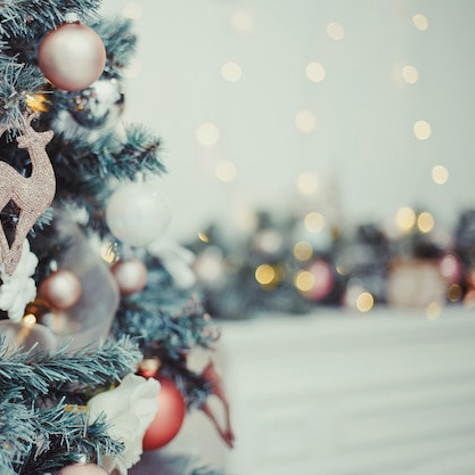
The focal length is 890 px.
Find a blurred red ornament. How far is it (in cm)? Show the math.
Location: (165, 416)
Edges: (155, 449), (174, 383)
Apparent span = √((174 − 155)² + (449 − 383)²) = 69 px
True span ≈ 7.3 cm
Depth = focal length × true span / apparent span = 890 × 7.3 / 69 = 94.2 cm
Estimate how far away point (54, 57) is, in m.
0.803
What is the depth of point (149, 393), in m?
0.855
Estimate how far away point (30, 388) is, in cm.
79.2
